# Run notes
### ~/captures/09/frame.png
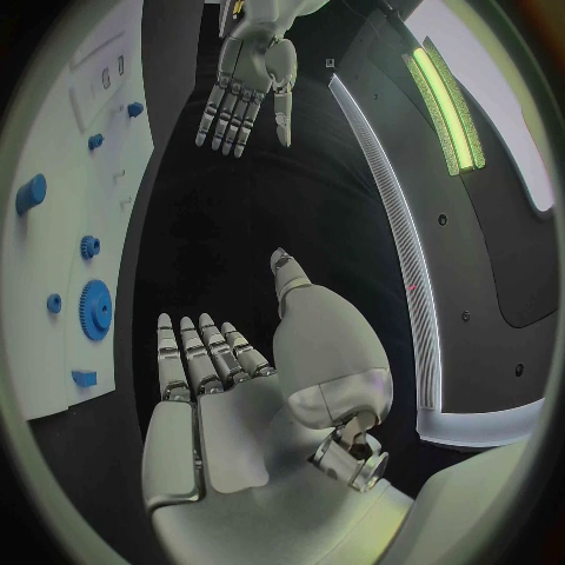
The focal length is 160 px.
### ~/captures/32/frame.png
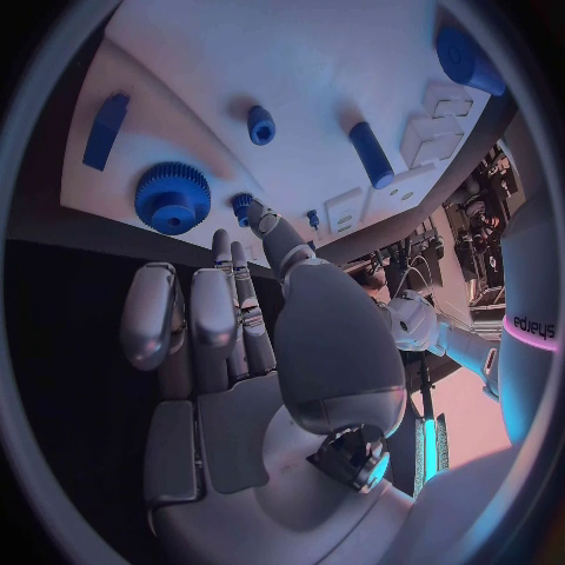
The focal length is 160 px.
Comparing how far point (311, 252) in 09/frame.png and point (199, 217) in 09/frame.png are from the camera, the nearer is point (199, 217) in 09/frame.png.
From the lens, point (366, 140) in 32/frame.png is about 0.077 m away.
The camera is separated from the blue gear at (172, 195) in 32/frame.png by 0.088 m.
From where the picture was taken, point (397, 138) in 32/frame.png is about 0.098 m away.
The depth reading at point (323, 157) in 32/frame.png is 0.107 m.
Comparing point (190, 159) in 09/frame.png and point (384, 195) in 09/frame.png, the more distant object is point (384, 195) in 09/frame.png.
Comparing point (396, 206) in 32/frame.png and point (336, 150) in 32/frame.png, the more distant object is point (396, 206) in 32/frame.png.
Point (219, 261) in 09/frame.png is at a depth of 0.630 m.
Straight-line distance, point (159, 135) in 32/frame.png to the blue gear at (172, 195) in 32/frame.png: 0.034 m.
